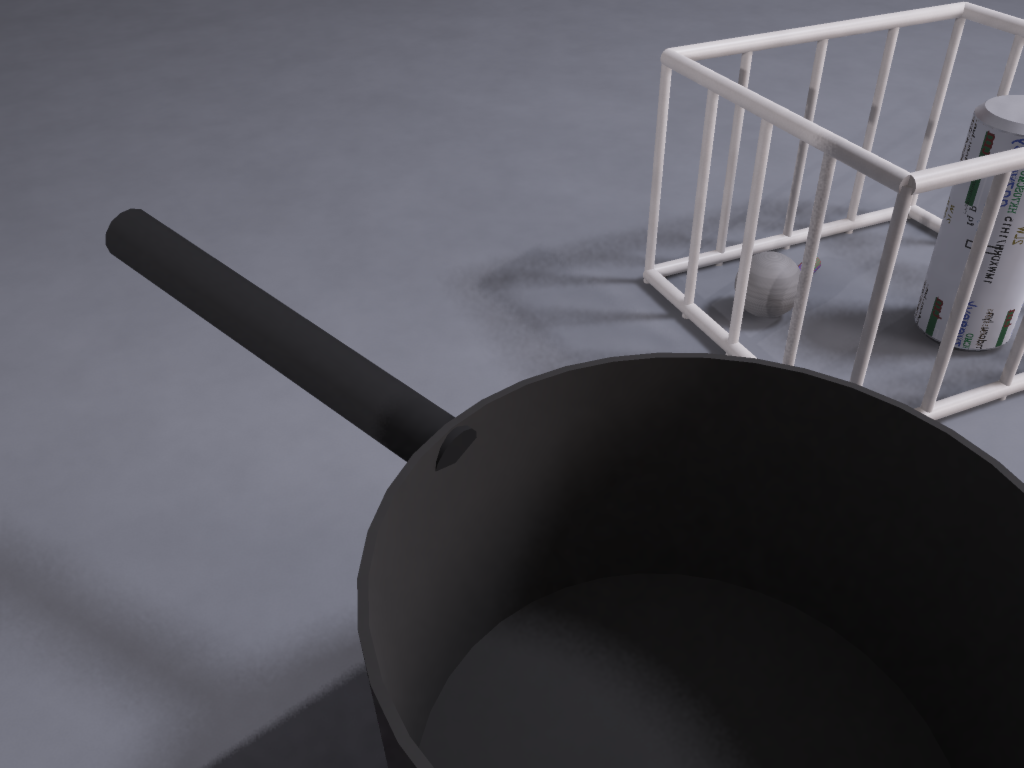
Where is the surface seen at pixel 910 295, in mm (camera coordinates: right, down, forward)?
(252, -56, 580)

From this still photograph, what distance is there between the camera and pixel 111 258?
63.4 centimetres

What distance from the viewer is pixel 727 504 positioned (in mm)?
366

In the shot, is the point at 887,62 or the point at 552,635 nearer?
the point at 552,635

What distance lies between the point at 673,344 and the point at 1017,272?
18.6cm

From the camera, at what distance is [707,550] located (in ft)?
1.254

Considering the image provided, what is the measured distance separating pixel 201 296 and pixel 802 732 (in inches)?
10.67

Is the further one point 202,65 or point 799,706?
point 202,65

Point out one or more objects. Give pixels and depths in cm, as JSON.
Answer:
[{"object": "can", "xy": [958, 234], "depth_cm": 49.7}]

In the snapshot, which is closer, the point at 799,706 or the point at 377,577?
the point at 377,577

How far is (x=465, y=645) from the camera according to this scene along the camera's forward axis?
0.358 metres

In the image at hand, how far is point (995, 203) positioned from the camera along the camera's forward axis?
15.77 inches

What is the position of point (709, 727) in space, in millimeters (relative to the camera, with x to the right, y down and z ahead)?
(72, 125, 335)

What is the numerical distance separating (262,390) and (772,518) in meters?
0.287

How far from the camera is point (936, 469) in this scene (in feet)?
0.991

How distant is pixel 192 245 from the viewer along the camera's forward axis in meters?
0.355

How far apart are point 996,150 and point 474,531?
0.335m

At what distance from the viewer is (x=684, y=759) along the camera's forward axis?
0.325 metres
